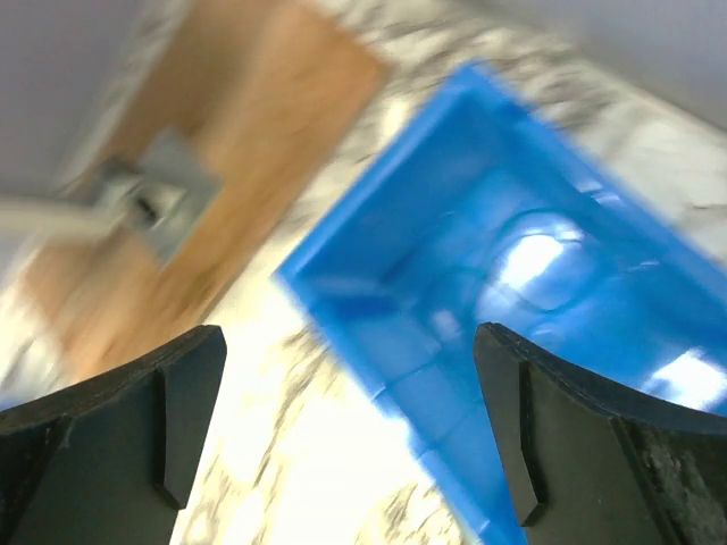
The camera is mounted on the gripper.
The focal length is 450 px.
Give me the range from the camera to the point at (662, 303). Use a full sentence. Looking through the camera, the point at (662, 303) is about 24.7 centimeters away.
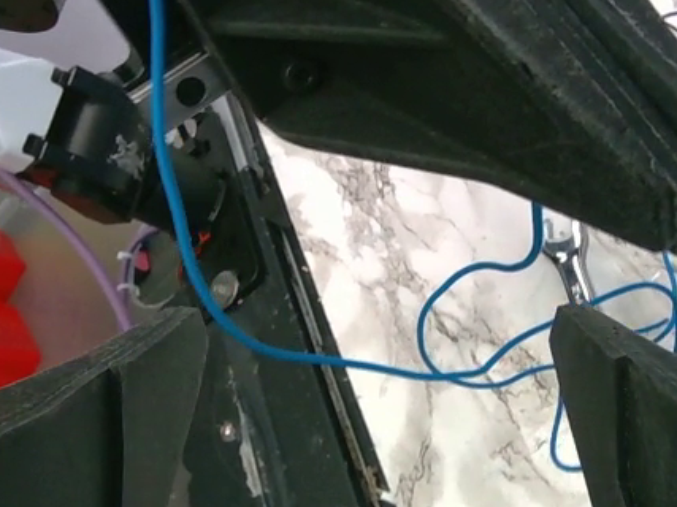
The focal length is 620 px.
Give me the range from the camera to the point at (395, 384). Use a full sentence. Looking through the camera, the point at (395, 384) is about 34.8 centimeters away.
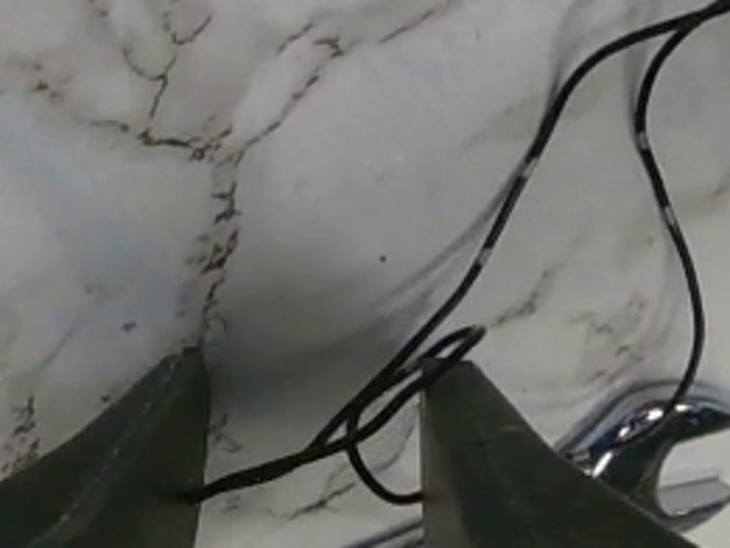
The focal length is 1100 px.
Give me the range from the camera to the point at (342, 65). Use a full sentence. Looking through the camera, the point at (342, 65) is about 13.8 centimeters away.
